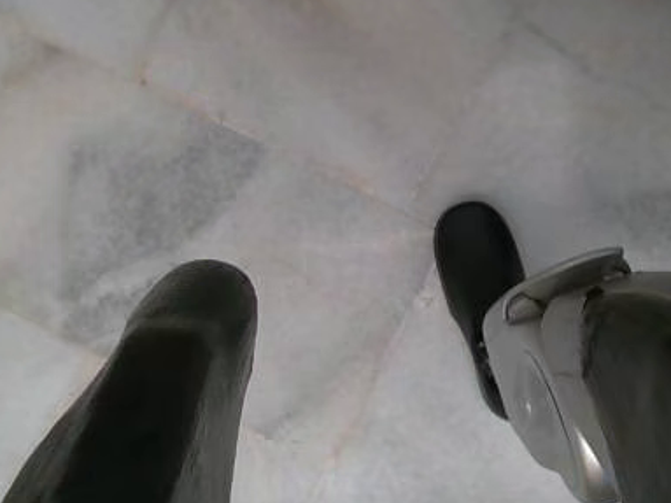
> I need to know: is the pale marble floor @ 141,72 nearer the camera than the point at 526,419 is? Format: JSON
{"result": false}
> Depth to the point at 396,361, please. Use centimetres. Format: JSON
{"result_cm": 65.8}
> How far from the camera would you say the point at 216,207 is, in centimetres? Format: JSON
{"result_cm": 66.0}
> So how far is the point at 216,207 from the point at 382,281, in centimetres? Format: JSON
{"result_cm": 16.5}
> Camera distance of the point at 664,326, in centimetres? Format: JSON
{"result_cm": 8.3}
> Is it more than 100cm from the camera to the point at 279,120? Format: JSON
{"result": false}
